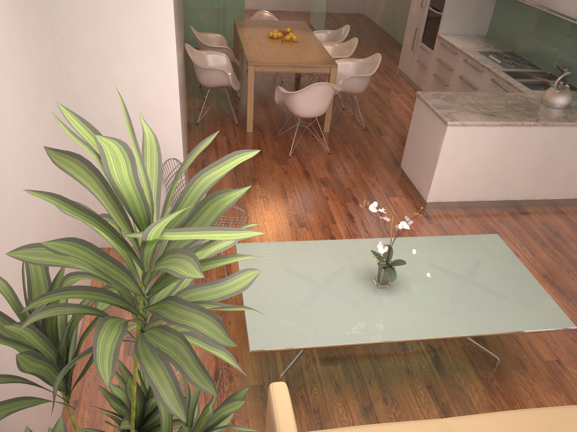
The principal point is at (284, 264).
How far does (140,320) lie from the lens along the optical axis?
129 cm

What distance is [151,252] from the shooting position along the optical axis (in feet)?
3.94

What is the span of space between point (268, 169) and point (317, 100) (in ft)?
2.87

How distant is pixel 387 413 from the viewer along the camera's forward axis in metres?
2.95

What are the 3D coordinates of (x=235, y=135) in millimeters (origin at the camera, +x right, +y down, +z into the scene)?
(-588, -1533, 5901)

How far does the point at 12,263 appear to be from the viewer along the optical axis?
217 centimetres

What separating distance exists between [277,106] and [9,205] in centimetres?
507

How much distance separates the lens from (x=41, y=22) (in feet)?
9.05

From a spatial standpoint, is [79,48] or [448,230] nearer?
[79,48]

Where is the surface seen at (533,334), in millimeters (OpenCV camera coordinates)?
(1783, 504, 3563)

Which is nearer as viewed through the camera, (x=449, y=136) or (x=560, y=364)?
(x=560, y=364)

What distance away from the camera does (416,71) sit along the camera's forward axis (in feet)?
24.9

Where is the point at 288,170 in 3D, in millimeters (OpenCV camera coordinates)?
(42, -996, 5286)

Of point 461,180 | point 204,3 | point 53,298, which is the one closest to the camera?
point 53,298

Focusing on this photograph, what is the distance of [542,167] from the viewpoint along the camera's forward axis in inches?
186

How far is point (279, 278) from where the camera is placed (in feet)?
9.79

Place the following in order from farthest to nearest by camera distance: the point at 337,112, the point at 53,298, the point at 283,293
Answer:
the point at 337,112, the point at 283,293, the point at 53,298

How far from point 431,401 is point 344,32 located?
5.78 meters

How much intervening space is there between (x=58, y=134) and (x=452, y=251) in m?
2.60

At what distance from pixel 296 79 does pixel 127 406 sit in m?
6.87

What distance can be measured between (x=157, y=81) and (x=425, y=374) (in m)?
2.60

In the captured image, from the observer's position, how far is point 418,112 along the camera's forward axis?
485 centimetres

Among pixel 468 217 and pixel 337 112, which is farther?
pixel 337 112
